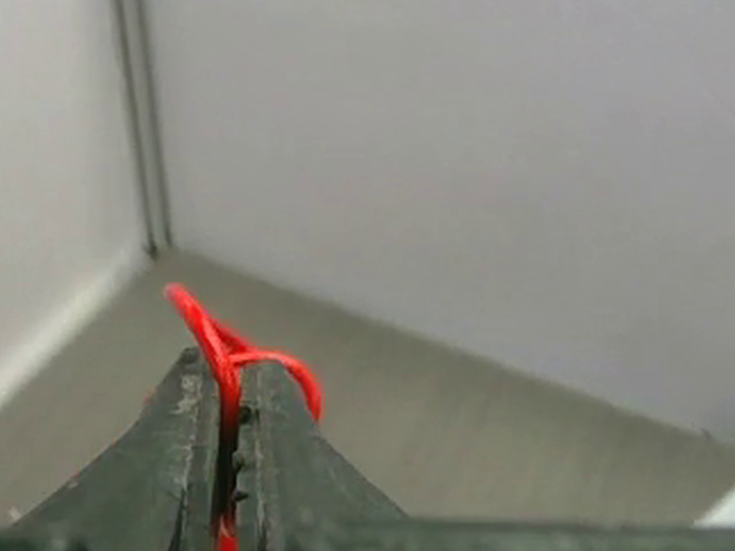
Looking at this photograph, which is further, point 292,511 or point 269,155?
point 269,155

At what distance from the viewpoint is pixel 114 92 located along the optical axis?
1.05m

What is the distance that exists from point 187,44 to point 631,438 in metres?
0.59

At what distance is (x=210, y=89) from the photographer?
1.03 meters

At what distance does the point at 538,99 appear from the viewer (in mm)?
876

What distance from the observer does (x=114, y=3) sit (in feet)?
3.27

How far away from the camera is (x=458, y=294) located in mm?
1041

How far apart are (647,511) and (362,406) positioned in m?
0.28

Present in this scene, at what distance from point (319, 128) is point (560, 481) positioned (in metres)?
0.41

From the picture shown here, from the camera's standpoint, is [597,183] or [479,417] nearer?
[597,183]

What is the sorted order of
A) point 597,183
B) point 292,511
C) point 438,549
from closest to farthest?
point 438,549, point 292,511, point 597,183

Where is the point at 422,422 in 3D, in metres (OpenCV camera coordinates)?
(0.050, 0.143, 0.983)

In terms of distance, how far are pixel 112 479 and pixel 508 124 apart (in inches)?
33.09

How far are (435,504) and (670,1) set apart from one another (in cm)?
46.6

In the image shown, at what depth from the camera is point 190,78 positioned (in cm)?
103.2

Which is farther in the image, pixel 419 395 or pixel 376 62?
pixel 419 395

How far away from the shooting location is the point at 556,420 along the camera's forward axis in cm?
99.1

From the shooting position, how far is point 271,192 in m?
1.07

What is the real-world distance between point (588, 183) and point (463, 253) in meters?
0.16

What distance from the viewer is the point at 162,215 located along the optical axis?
116.7 centimetres

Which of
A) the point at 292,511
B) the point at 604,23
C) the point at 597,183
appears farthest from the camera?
the point at 597,183

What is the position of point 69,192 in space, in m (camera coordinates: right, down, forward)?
(-0.320, -0.089, 1.021)

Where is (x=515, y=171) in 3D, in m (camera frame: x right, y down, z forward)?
(0.132, -0.096, 0.928)
